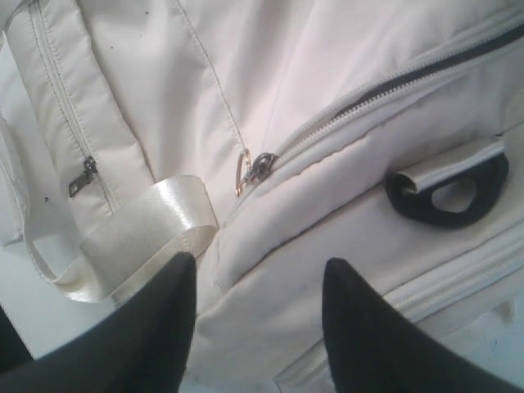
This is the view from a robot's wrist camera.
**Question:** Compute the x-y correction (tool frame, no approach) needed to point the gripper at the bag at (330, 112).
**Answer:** 2.7 cm right and 4.2 cm up

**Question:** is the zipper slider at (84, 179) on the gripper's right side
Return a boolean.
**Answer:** false

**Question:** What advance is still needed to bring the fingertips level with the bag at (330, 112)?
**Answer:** 4.8 cm

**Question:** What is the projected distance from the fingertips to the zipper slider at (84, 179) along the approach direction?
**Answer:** 16.3 cm

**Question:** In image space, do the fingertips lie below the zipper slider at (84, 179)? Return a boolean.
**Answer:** true

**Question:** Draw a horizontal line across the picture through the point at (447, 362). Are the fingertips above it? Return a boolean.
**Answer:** true

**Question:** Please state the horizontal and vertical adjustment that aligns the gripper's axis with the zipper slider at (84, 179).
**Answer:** 12.0 cm left and 2.7 cm down

